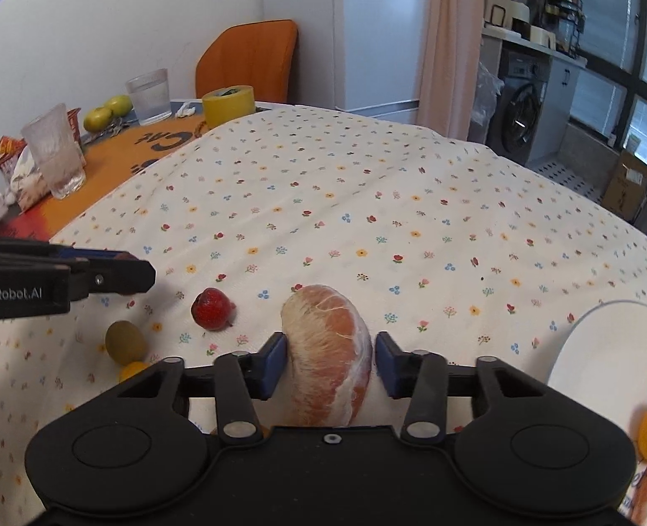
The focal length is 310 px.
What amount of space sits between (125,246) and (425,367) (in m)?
0.237

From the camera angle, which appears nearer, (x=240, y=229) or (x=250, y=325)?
(x=250, y=325)

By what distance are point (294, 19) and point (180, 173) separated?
881 millimetres

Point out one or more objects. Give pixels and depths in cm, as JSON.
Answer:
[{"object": "peeled pomelo segment", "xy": [330, 357], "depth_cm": 14.0}]

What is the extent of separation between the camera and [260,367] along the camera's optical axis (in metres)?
0.101

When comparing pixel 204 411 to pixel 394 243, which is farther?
pixel 394 243

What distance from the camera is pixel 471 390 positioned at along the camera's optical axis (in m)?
0.083

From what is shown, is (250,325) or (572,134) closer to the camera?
(250,325)

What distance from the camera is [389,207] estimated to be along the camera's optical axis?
256 millimetres

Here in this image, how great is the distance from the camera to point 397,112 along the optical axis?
965 millimetres

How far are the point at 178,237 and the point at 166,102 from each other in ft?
1.401

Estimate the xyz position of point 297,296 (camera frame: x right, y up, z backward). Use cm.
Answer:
(-1.4, -1.8, -16.9)

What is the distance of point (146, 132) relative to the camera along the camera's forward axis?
0.458 metres

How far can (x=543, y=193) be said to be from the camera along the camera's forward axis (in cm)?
27.7

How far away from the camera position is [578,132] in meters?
1.641

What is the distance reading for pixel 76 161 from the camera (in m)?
0.324

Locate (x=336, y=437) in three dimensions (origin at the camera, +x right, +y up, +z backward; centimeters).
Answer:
(0.2, -3.5, -5.6)

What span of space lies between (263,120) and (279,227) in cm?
24.2
